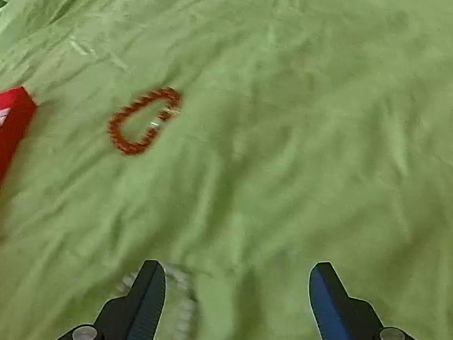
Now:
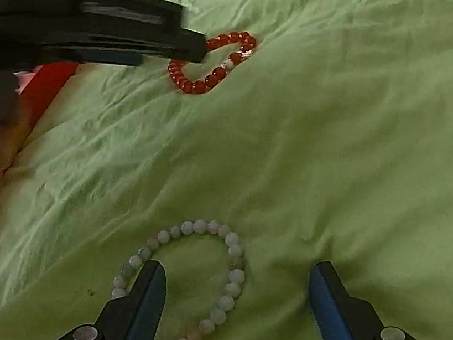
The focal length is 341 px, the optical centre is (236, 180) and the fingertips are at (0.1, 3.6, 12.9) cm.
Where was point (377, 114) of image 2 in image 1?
[285, 157]
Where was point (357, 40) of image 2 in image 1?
[266, 88]
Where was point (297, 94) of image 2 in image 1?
[218, 148]
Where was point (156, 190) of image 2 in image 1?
[116, 245]
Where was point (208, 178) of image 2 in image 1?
[156, 230]
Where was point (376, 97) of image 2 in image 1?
[284, 140]
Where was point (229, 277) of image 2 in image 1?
[184, 307]
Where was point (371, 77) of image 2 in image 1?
[279, 122]
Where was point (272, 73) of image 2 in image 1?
[196, 128]
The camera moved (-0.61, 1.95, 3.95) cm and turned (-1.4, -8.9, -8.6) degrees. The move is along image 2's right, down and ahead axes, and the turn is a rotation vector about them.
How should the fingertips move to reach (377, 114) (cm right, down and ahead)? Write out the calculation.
Match in image 1: (285, 157)
Lens distortion: too large to triangulate
Depth ~ 14.3 cm
Right of the camera ~ 6.4 cm
Down from the camera ~ -3.0 cm
From the fingertips = (right, down, depth) - fingertips = (6.4, -3.0, 14.3) - (0.1, 3.6, 12.9) = (6.3, -6.6, 1.4) cm
Would closing now pinch that exact spot? no
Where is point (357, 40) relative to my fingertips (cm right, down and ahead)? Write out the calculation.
Match in image 1: (266, 88)
Lens distortion: too large to triangulate
Depth ~ 17.5 cm
Right of the camera ~ 7.0 cm
Down from the camera ~ -8.1 cm
From the fingertips = (right, down, depth) - fingertips = (7.0, -8.1, 17.5) - (0.1, 3.6, 12.9) = (6.9, -11.7, 4.6) cm
Would closing now pinch that exact spot? no
